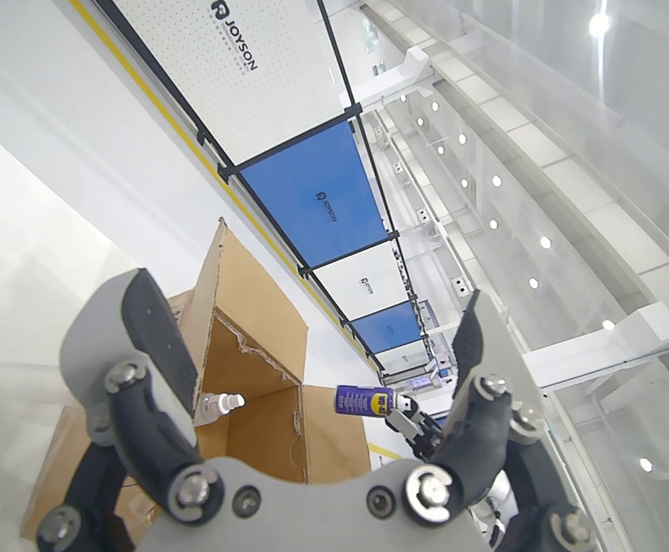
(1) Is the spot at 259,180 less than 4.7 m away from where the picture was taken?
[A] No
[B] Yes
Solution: [B]
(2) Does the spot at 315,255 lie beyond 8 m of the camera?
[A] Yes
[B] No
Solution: [B]
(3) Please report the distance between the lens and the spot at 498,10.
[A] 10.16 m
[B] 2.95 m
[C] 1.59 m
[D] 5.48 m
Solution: [D]
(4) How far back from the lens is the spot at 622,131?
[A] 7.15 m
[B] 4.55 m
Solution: [B]
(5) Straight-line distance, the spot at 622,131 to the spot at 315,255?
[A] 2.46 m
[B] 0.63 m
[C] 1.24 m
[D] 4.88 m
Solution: [D]
